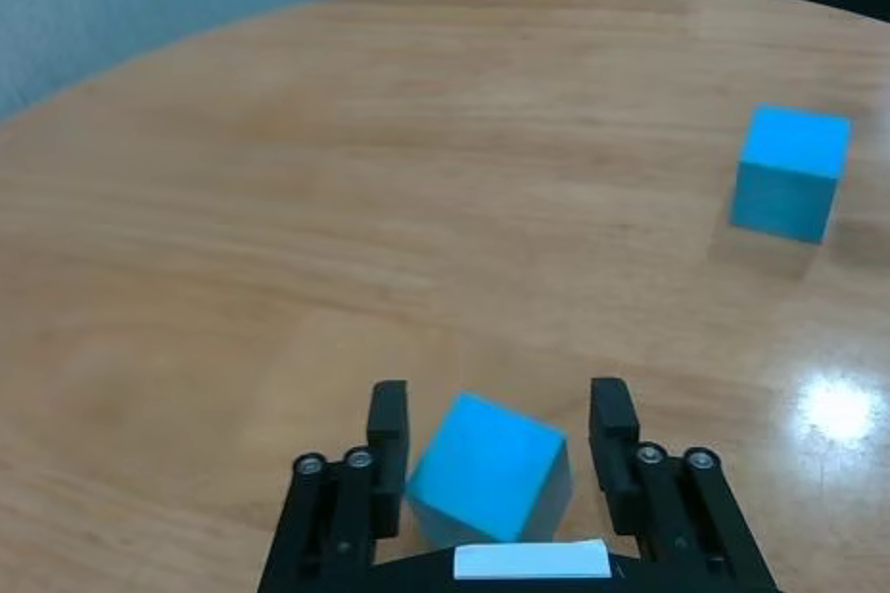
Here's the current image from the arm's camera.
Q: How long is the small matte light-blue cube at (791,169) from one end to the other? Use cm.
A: 4.1
